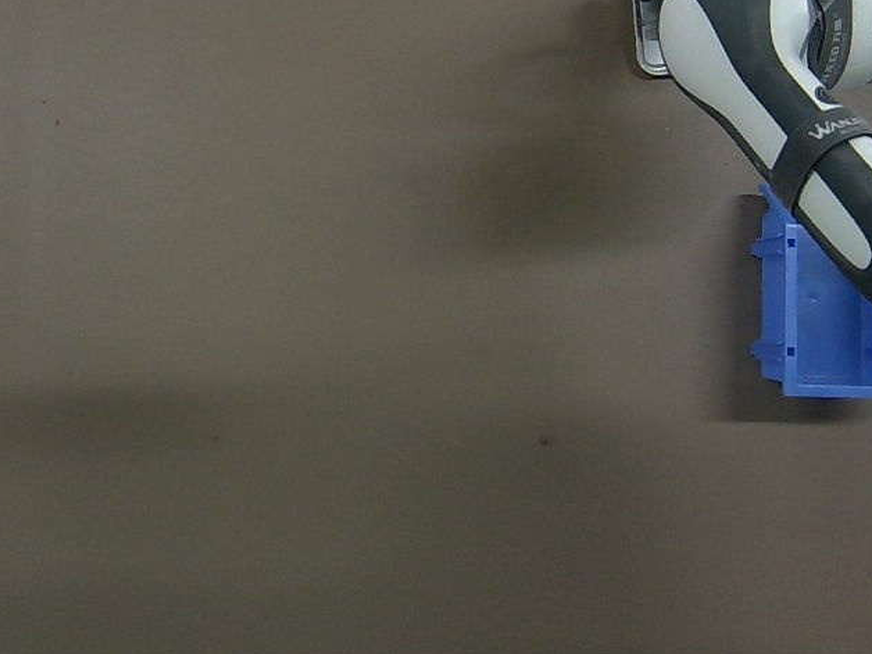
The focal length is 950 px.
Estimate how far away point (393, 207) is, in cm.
85.1
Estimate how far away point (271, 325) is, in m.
0.846
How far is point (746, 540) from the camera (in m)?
0.836
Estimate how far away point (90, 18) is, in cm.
87.6
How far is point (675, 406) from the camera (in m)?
0.842
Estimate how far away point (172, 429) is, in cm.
84.1
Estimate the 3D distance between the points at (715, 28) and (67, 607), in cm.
69.5
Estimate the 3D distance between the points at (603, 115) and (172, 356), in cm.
44.3
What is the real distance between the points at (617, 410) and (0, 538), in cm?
54.9
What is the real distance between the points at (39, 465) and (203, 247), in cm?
23.8
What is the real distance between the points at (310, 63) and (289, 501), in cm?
39.3
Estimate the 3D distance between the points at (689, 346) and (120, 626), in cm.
55.2
